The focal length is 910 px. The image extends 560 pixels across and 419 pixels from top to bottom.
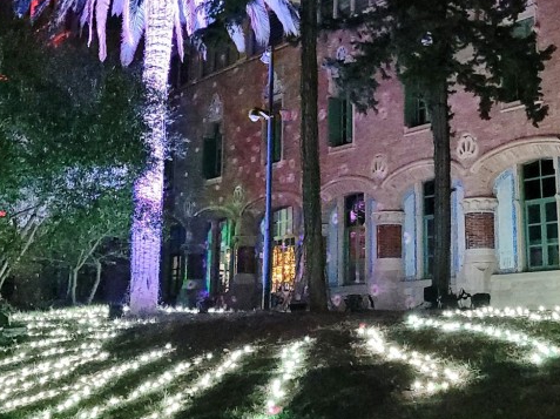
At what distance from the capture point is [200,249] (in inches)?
1273

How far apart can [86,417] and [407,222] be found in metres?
13.8

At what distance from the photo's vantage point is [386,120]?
24.1 metres

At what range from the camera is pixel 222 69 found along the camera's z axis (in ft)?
104

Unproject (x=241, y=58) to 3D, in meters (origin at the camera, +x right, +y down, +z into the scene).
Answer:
(-1.30, -5.11, 30.64)

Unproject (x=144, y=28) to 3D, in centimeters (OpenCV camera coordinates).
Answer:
(-371, -499, 2514)

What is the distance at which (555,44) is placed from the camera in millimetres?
19701

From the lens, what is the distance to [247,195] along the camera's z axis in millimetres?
29179

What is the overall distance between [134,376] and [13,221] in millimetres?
7692

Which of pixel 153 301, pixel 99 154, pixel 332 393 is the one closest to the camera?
pixel 332 393

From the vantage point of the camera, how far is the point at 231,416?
32.7ft

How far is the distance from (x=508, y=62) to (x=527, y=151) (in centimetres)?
549

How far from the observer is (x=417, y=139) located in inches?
912

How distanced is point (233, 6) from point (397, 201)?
9.96 m

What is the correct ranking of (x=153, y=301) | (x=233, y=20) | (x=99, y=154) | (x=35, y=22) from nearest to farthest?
1. (x=233, y=20)
2. (x=99, y=154)
3. (x=153, y=301)
4. (x=35, y=22)

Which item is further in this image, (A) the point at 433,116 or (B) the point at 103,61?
(B) the point at 103,61

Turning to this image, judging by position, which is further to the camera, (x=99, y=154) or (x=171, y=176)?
(x=171, y=176)

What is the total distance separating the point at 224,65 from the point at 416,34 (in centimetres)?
1729

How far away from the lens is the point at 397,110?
2383 cm

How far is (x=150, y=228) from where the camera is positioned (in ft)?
75.2

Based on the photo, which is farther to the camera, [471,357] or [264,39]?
[264,39]

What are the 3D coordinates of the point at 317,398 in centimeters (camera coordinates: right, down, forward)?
(40, 197, 972)

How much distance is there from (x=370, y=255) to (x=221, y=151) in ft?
27.3
